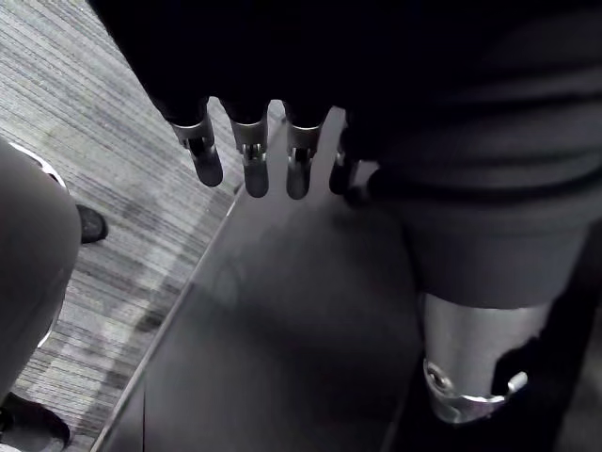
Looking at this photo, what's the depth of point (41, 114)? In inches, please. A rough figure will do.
Depth: 18 in.
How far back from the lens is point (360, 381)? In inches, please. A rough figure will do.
It's about 4 in away.
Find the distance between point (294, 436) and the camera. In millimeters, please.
The depth is 114 mm.
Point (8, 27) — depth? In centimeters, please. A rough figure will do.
43 cm, roughly.
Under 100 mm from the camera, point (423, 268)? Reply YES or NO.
YES.
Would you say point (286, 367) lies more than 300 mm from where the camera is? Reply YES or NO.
NO.
